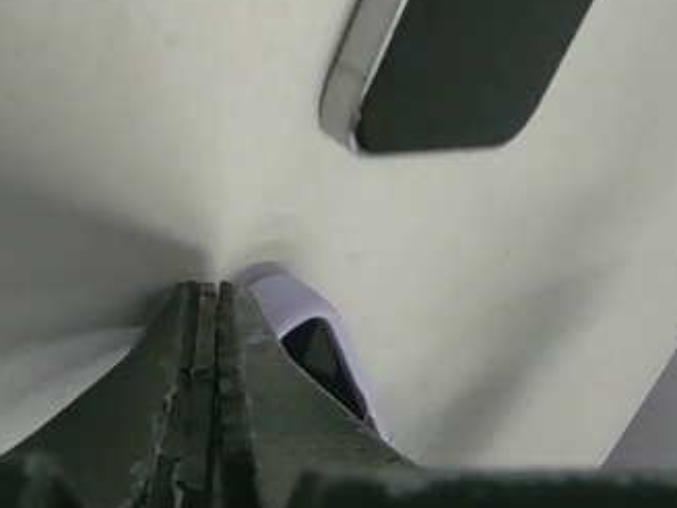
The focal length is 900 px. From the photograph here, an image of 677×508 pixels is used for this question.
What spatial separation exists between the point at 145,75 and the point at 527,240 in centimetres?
17.3

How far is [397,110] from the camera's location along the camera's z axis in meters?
0.155

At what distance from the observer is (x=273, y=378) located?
0.100m

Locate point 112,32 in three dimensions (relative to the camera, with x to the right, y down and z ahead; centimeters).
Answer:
(-2.7, -2.7, 10.5)

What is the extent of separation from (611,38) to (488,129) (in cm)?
6.5

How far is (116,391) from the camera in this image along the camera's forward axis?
0.094 metres

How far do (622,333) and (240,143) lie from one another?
36.0cm

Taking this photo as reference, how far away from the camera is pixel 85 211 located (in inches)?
4.62

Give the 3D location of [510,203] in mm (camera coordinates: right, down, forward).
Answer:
(44, -14, 241)

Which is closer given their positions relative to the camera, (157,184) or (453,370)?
(157,184)

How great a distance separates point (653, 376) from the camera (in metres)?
0.620

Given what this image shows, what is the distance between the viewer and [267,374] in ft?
0.331

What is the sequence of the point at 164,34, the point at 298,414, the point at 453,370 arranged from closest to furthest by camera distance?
the point at 298,414
the point at 164,34
the point at 453,370

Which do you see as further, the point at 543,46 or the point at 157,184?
the point at 543,46

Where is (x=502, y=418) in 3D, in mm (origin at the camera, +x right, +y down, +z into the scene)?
(61, 62, 360)

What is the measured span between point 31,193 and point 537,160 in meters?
0.158

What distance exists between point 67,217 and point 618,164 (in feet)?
0.728

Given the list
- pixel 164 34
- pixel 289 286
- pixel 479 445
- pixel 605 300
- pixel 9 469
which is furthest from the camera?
pixel 605 300

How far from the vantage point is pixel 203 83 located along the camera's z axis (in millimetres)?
123

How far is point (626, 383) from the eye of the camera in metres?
0.545

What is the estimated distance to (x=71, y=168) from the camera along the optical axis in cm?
11.1

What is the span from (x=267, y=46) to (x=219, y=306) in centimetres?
3.8
